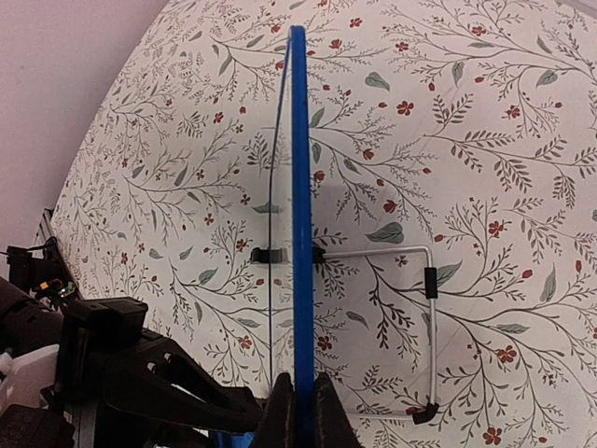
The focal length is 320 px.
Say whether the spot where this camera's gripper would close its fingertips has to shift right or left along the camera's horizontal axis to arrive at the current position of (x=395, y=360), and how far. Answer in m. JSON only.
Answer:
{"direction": "right", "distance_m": 0.080}

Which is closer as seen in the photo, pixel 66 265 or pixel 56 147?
pixel 66 265

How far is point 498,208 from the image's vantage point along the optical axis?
235 mm

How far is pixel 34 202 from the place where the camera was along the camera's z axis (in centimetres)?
60.0

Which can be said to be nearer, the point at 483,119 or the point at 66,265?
the point at 483,119

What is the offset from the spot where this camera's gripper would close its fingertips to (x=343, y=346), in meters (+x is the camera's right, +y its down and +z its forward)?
(0.038, 0.059, 0.177)

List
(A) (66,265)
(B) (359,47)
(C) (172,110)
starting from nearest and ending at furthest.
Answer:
(B) (359,47) → (C) (172,110) → (A) (66,265)

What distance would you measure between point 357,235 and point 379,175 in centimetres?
5.9

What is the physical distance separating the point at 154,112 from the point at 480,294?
516mm

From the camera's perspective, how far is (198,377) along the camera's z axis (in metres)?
0.148

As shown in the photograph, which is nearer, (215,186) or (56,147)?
(215,186)

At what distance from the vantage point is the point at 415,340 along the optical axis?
0.805 feet

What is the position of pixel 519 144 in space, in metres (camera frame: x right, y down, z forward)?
(0.197, -0.070, 0.233)

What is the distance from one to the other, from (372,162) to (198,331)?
26.7 centimetres

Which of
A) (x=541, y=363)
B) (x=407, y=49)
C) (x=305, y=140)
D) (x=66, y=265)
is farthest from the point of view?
(x=66, y=265)

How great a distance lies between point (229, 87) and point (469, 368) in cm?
42.4

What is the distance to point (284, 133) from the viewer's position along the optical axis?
33.3cm

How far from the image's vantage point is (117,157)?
493 millimetres

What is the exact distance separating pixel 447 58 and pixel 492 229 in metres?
0.181

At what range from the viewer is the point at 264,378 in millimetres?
297

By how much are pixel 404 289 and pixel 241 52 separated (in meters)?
0.374

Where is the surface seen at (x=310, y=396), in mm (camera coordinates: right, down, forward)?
(3, 48, 80)

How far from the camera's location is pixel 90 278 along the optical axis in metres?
0.468

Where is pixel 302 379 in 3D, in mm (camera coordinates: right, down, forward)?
(1, 43, 81)

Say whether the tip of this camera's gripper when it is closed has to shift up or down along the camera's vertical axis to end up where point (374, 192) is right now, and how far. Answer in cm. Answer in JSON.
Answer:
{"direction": "up", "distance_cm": 8.0}

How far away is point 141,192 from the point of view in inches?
17.22

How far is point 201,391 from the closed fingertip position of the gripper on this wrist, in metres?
0.082
